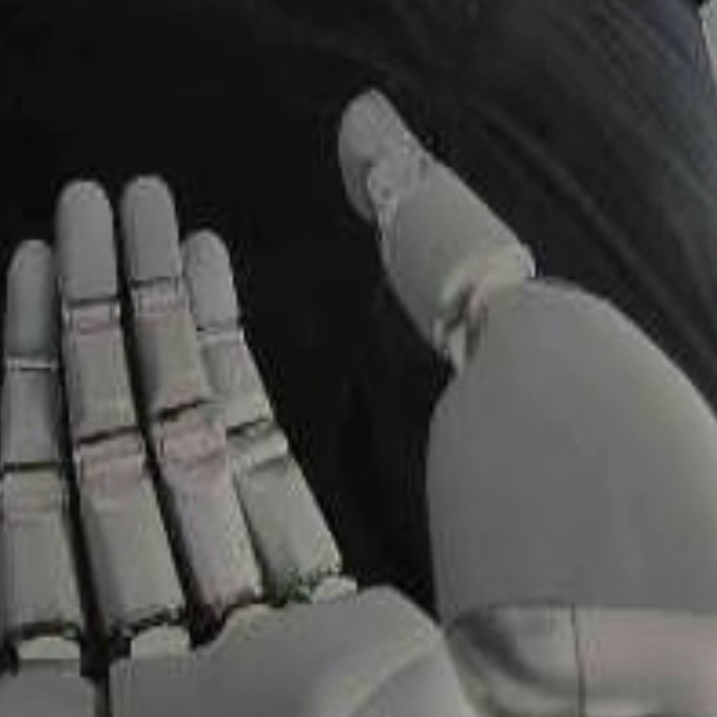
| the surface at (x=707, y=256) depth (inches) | 47.9 |
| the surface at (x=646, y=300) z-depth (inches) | 36.9 |
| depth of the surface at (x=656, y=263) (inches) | 39.7 |
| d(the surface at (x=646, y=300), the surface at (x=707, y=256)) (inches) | 20.4 |
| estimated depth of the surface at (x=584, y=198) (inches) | 35.4 |
